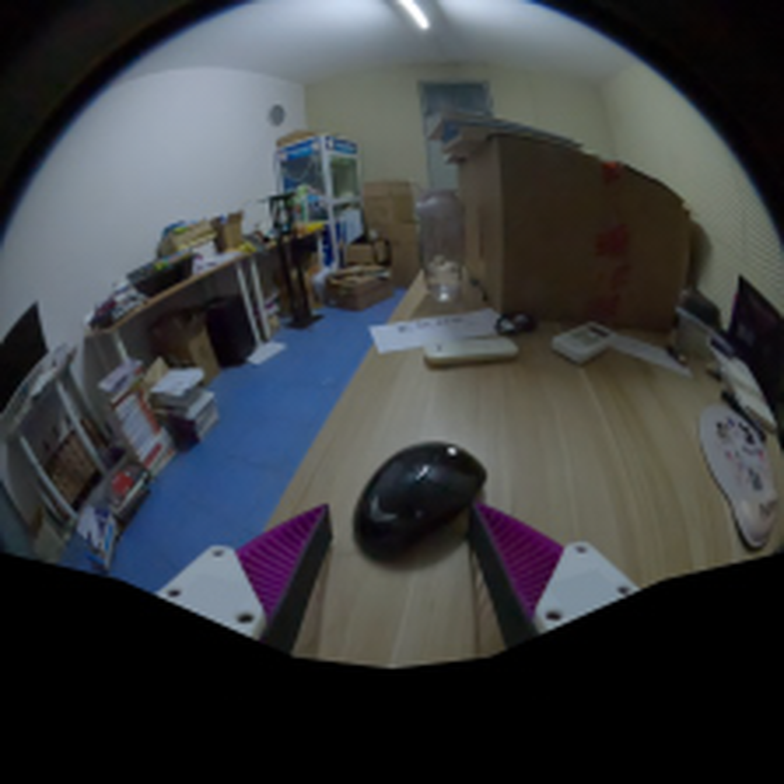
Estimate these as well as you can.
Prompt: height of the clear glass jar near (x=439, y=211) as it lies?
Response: Its top is 204 mm up.

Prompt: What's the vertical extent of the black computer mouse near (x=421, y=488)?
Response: It stands 30 mm high.

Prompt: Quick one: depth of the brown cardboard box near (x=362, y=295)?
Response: That's 2629 mm.

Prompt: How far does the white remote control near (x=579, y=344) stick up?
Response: I'd say 20 mm.

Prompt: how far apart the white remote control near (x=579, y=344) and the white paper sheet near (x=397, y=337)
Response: My estimate is 267 mm.

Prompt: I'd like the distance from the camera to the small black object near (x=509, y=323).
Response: Around 441 mm.

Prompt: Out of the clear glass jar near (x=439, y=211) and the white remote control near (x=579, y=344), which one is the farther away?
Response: The clear glass jar, it's more distant.

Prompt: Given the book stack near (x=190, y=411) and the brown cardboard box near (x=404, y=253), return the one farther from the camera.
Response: The brown cardboard box is the farther one.

